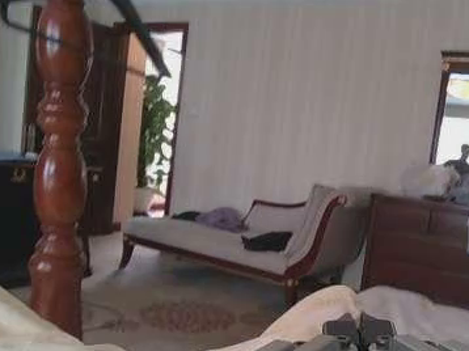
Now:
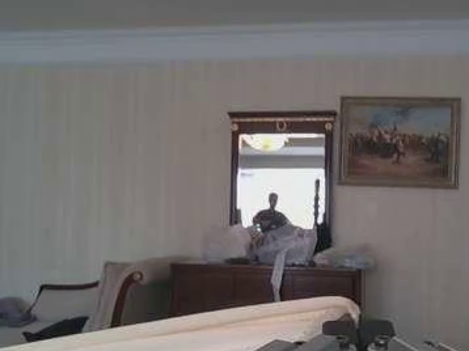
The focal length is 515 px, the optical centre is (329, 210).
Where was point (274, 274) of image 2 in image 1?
out of view
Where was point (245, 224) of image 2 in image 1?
[444, 165]
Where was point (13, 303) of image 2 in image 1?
[231, 212]
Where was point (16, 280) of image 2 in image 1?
[235, 194]
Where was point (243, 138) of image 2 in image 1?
[452, 78]
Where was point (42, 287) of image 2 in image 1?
[255, 202]
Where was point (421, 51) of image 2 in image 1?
out of view
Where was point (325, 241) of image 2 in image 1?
out of view
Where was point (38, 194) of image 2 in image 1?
[259, 119]
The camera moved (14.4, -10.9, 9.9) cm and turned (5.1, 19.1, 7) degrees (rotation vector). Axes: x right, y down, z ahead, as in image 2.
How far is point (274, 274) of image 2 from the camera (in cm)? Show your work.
Same point in image 1: out of view, so can't triangulate
Depth by eye ≈ 304.9 cm
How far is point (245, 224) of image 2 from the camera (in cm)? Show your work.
Same point in image 1: (444, 165)
Lens distortion: small
Corrected for the turn = (444, 165) rotated by (-5.1, -19.1, -7) degrees = (267, 209)
Shift in x = 267 − 245 = 22 px
Pixels from centre = 267 − 329 = -62 px
Depth = (focal length × move right − pixels from centre × move ahead) / shift = (515 × 14.4 − (-62) × 9.9) / 22 = (7416 − (-613.8)) / 22 = 8029.8 / 22 = 365.0 cm
